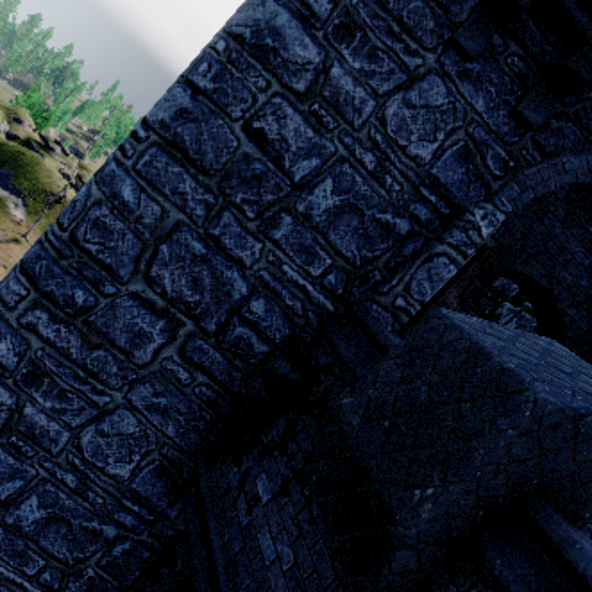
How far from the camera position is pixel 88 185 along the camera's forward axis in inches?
241

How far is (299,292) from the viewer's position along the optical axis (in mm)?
6349

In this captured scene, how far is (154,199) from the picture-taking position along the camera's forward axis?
5.95 meters

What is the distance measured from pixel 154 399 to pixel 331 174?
10.5ft

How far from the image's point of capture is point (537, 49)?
5959mm

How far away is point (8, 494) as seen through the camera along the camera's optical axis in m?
6.60

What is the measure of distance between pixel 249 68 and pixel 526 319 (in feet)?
30.8

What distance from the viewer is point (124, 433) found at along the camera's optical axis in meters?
6.55

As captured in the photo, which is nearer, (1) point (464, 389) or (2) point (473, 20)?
(1) point (464, 389)

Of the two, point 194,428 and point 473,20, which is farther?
point 194,428

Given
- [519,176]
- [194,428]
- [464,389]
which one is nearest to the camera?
[464,389]

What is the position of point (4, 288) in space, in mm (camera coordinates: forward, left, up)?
(6142, 3155, 86)

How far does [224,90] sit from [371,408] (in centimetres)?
350

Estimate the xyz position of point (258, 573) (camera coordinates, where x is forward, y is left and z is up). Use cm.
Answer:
(494, 32, -237)

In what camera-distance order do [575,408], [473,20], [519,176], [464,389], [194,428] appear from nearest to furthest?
[575,408]
[464,389]
[473,20]
[519,176]
[194,428]

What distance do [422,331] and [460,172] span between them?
8.14 feet

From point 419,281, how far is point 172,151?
2962 millimetres

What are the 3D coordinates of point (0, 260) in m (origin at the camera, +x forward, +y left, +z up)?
(26.71, 13.90, 1.72)

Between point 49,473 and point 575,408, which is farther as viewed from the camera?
point 49,473

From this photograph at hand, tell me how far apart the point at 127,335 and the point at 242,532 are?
240 centimetres

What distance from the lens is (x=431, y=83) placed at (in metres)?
5.94

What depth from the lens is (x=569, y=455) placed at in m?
3.67

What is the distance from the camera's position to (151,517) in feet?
22.5
